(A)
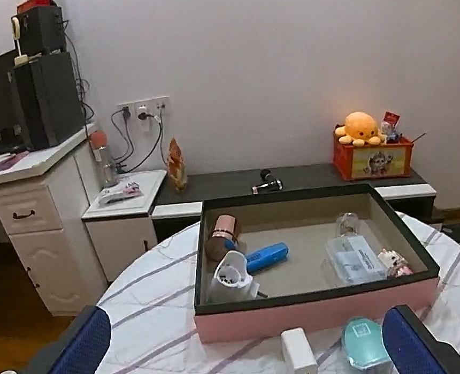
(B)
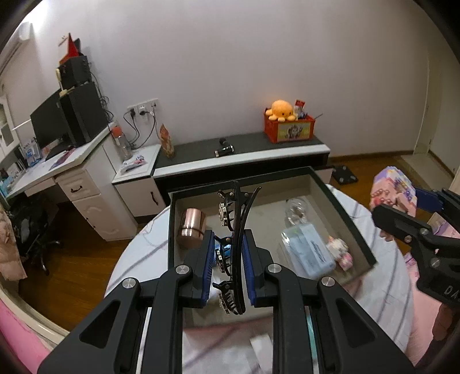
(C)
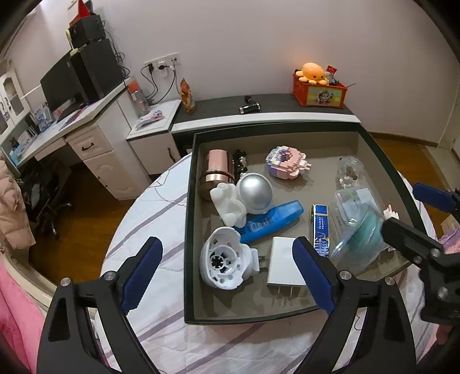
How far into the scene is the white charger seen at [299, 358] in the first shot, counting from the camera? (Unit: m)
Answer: Approx. 0.3 m
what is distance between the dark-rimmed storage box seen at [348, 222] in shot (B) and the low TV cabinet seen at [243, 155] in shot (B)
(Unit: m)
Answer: Approx. 0.9 m
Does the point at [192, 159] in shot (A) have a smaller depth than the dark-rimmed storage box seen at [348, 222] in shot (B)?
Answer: No
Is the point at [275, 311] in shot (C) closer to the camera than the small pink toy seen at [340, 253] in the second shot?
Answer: Yes
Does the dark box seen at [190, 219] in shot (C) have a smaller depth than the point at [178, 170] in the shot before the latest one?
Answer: Yes
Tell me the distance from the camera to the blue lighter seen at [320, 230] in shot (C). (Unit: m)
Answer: Approx. 0.2 m
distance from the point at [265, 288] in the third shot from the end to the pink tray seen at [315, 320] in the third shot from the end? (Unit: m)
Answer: Approx. 0.1 m
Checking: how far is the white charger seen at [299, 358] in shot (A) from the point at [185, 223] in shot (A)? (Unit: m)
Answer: Approx. 1.0 m
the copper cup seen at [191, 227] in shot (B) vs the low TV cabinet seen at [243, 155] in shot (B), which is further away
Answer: The low TV cabinet
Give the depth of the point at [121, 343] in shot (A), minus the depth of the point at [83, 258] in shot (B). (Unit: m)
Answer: -0.7 m
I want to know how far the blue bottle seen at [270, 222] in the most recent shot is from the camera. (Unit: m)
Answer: Approx. 0.2 m
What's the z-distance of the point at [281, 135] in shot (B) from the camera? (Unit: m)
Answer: Approx. 1.1 m
